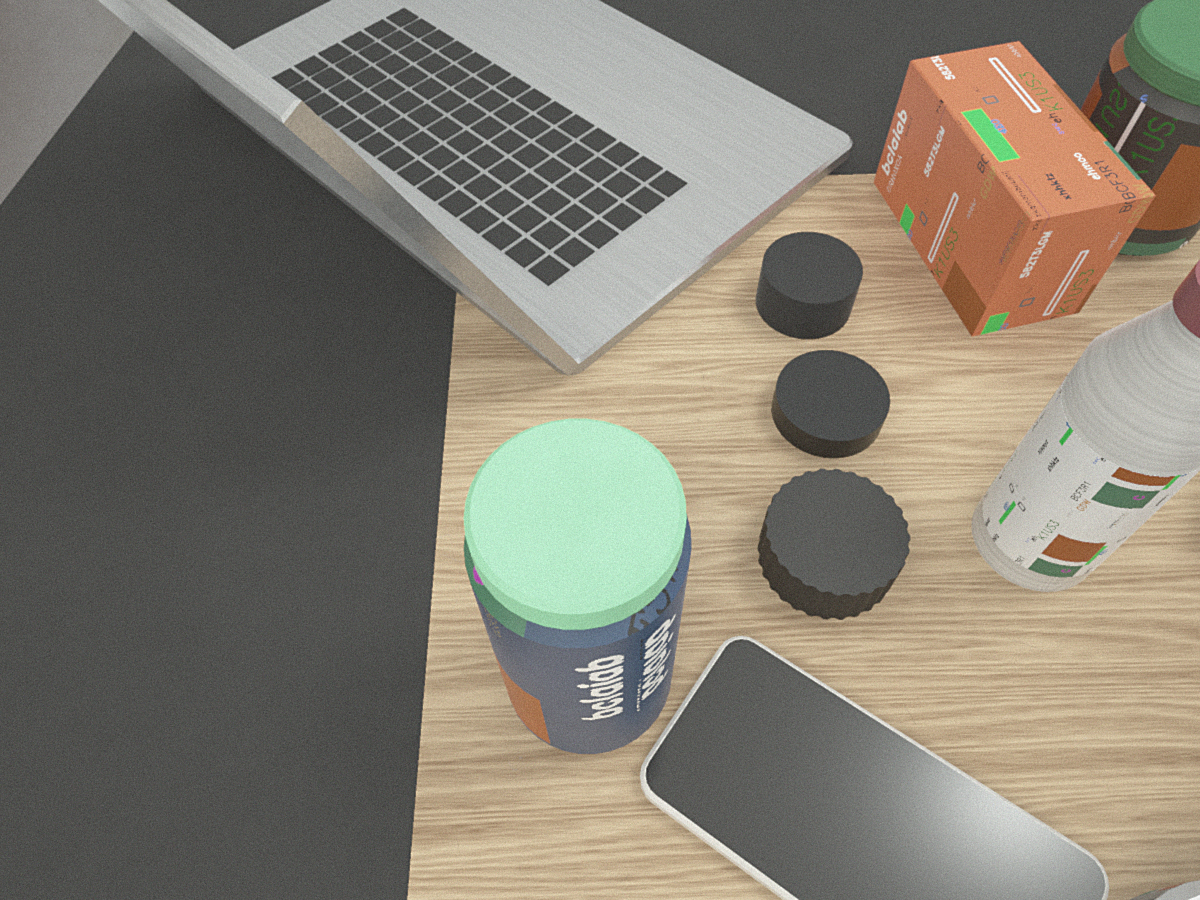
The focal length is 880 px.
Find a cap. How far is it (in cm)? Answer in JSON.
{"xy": [830, 403], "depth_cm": 41.8}
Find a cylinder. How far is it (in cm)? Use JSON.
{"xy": [808, 285], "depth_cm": 44.4}
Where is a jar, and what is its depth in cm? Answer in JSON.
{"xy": [580, 578], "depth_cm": 23.4}
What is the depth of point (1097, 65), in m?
0.583
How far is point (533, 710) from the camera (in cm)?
31.1
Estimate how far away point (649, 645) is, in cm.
26.3
